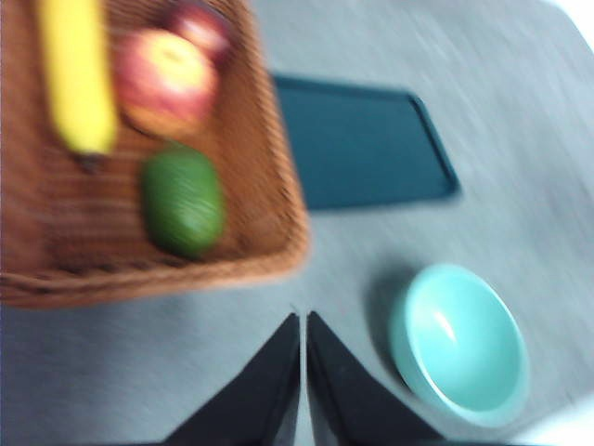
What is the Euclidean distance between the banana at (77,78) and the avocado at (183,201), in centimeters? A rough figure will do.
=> 11
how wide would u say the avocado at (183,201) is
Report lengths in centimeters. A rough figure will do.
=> 5
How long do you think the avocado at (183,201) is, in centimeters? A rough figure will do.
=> 8
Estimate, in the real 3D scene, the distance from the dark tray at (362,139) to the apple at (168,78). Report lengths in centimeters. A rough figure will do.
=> 24
